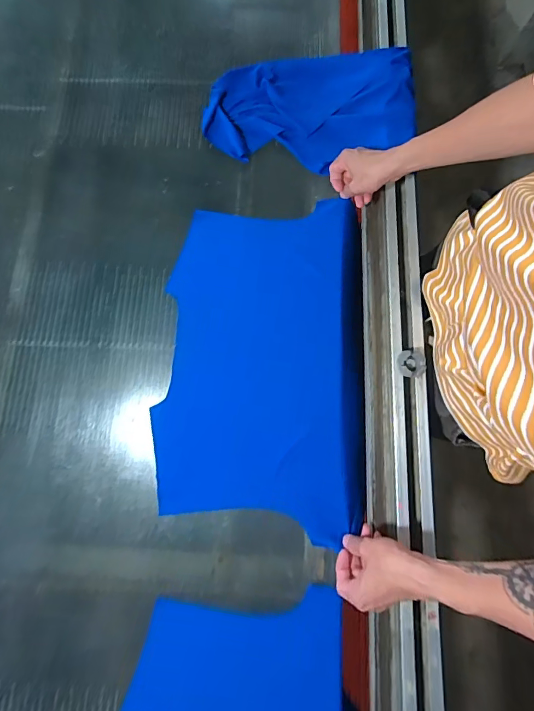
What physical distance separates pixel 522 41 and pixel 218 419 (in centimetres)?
173.4

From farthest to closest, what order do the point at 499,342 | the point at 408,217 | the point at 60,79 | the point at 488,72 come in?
the point at 488,72 → the point at 60,79 → the point at 408,217 → the point at 499,342

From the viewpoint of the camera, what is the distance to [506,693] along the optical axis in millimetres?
1839

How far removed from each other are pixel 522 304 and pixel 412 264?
0.32 metres

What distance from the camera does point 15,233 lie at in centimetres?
72.9

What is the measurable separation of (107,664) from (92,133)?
827 mm

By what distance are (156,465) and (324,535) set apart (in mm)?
265

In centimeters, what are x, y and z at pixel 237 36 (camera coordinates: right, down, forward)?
(-6.0, -62.3, 67.9)

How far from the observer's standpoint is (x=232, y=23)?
671 mm

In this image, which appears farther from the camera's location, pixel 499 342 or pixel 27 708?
pixel 27 708

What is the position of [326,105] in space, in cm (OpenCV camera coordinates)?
(10.8, -45.4, 65.1)

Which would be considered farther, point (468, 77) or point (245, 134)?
point (468, 77)

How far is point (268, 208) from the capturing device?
26.57 inches

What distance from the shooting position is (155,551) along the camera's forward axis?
2.335ft

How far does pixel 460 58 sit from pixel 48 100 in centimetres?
153.1

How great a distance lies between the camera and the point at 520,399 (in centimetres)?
36.4

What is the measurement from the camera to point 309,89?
651 mm

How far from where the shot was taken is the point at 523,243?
0.35 meters

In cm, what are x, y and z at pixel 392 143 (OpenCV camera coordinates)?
(22.2, -37.8, 64.7)

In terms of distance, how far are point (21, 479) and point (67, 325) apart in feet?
0.77

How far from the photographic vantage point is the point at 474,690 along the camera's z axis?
6.022 feet

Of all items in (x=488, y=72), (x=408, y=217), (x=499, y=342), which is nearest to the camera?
(x=499, y=342)

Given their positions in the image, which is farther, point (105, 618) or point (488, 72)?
point (488, 72)
